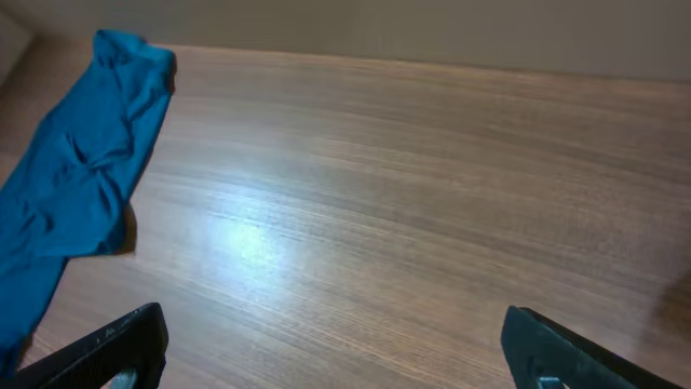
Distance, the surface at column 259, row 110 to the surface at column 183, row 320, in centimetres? 30.8
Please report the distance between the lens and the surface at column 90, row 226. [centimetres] 51.8
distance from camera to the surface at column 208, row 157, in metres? 0.522
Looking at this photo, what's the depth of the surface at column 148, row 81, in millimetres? 587
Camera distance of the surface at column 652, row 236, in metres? 0.340
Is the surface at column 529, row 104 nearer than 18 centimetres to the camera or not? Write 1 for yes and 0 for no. 0
